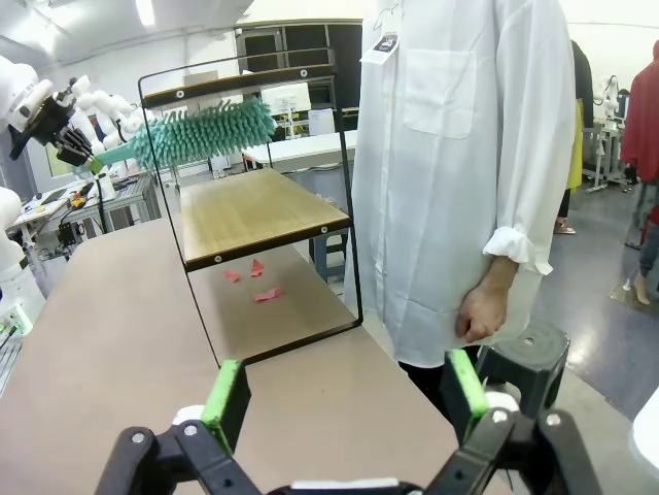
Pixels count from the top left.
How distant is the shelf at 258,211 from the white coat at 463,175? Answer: Estimated: 301 mm.
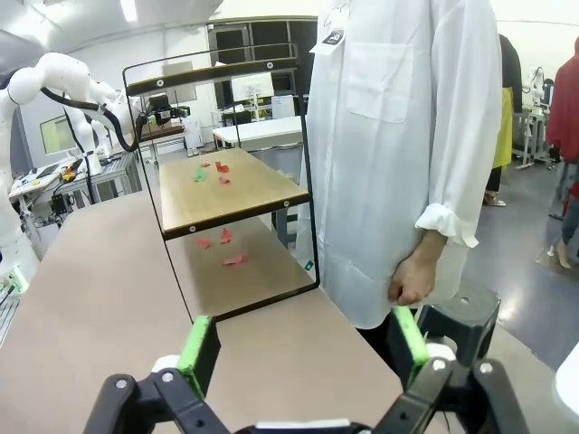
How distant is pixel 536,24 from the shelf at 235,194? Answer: Estimated: 6004 mm.
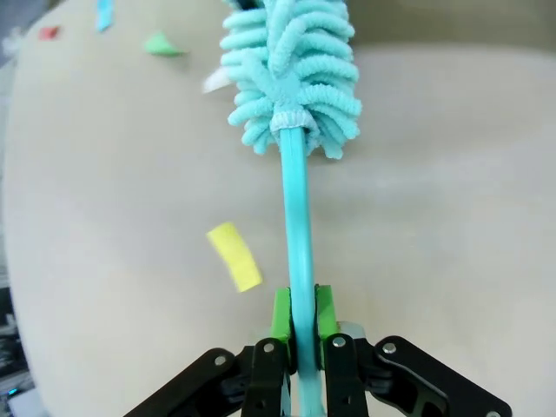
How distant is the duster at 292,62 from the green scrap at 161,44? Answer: Estimated: 186 mm.
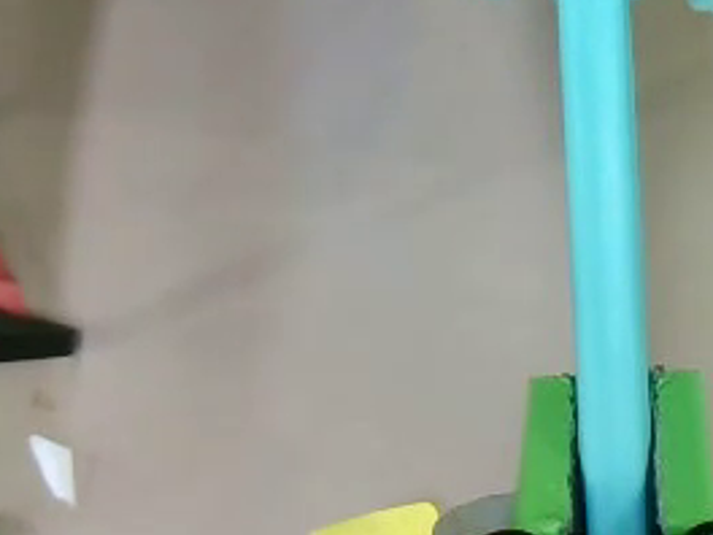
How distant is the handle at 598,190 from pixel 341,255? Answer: Estimated: 238 mm.
